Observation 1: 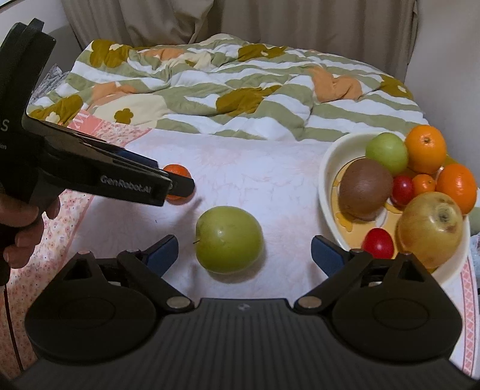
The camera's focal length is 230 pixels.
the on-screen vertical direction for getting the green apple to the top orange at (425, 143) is up
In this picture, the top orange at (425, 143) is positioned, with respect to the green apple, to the right.
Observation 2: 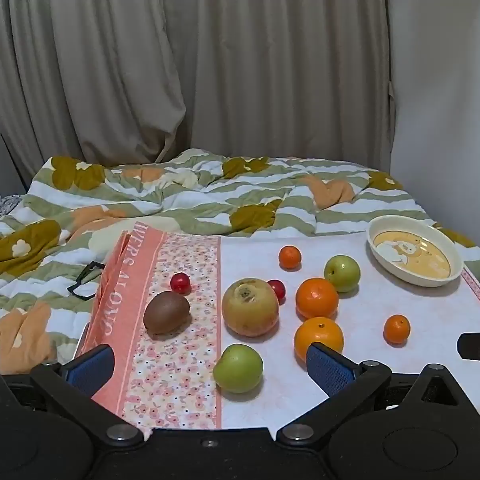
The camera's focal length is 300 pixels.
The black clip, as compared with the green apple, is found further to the left in the image.
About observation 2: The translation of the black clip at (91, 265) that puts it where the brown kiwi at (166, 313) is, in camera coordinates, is 0.297 meters right, 0.081 meters down and 0.461 meters back.
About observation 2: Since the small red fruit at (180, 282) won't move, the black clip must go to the right in the image to meet it.
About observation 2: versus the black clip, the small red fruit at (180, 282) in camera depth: closer
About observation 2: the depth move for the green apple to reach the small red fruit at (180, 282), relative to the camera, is farther
